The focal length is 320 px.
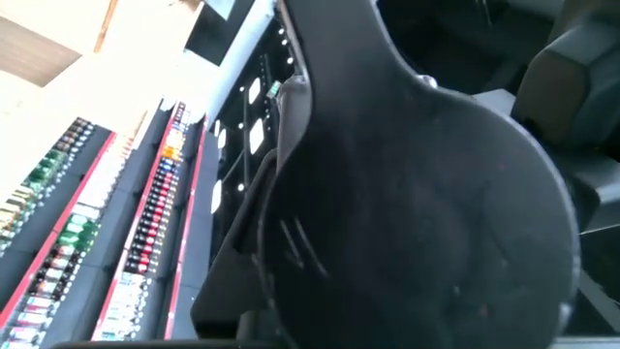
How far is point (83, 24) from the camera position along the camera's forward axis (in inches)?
31.46

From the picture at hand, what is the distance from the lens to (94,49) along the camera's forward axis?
2.761 feet

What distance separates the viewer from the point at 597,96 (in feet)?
0.412

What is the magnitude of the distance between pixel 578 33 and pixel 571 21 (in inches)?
0.73

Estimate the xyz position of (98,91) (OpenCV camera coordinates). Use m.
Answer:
(-0.611, -0.237, 0.913)

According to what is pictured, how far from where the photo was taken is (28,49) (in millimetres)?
788

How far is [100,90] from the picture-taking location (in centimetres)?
91.3

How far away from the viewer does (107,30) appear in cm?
79.9

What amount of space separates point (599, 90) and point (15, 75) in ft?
3.717

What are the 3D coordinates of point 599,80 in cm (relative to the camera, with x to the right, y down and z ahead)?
(11.6, -3.7, 12.5)

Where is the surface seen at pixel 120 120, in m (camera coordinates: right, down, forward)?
(-0.585, -0.163, 0.979)

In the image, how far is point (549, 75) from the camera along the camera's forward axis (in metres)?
0.139

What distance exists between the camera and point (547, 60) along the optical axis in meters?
0.140

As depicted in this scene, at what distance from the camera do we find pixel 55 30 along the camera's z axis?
2.601 ft
